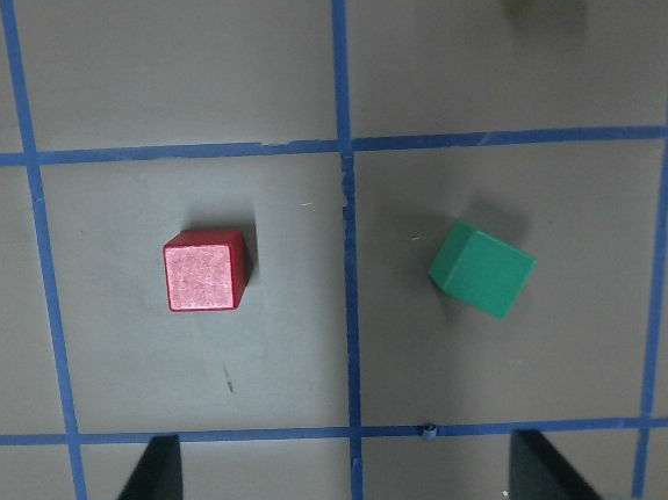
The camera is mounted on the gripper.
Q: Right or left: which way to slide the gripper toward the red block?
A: Left, I think.
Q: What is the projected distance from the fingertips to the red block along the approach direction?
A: The red block is 21.5 cm ahead.
